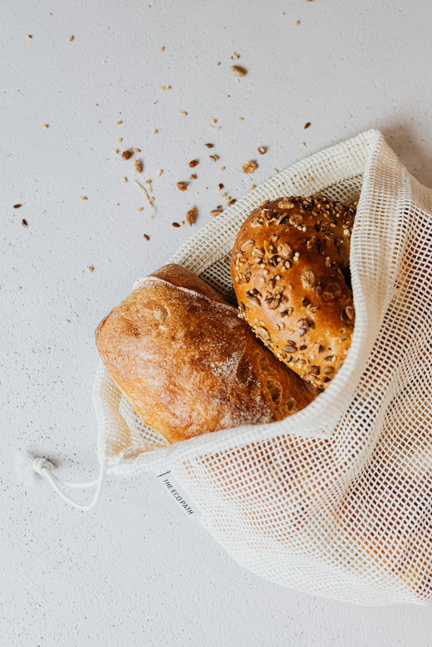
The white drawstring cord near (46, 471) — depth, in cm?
48.7 cm.
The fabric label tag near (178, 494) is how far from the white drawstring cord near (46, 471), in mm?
84 mm.
